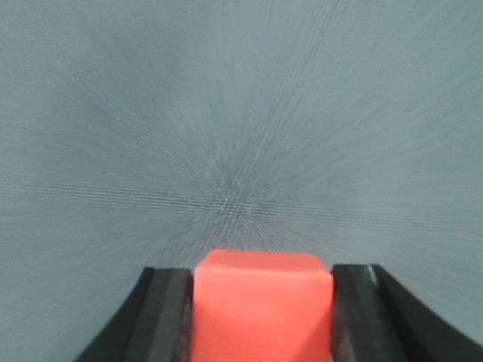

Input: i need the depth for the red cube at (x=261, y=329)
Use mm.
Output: 106
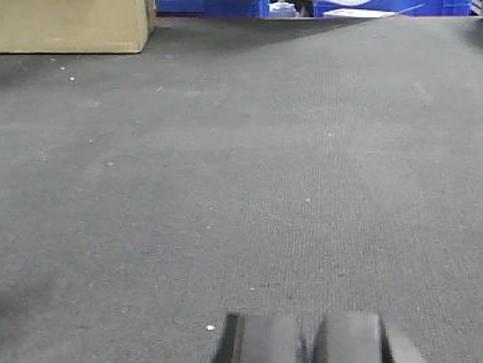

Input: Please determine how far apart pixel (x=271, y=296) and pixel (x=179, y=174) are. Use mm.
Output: 219
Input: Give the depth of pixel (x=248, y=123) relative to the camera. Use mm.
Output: 730
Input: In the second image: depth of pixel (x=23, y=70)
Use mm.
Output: 984
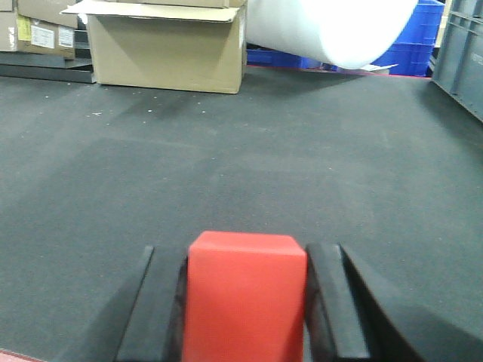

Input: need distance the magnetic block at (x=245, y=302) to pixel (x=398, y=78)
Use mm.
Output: 1347
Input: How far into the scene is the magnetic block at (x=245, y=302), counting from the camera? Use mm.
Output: 99
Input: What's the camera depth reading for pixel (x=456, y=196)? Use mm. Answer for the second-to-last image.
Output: 530
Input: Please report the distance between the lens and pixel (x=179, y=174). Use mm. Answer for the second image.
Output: 600
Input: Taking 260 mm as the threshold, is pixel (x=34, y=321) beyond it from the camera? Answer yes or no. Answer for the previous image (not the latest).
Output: Yes
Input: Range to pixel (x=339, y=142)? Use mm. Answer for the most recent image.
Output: 854
